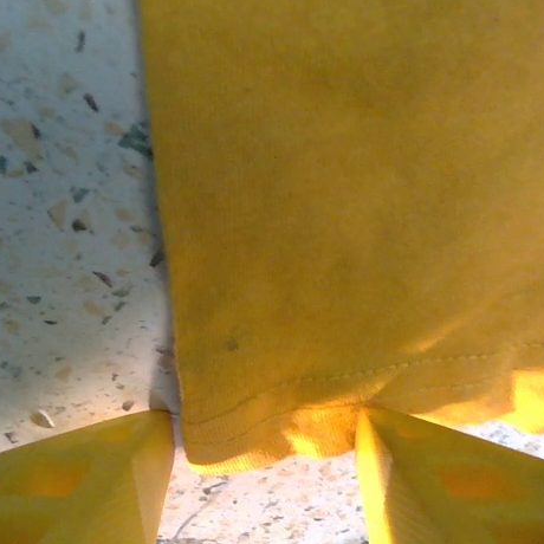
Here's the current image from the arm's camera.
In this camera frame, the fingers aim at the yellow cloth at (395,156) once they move up.
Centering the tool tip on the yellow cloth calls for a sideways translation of 1.9 cm right.
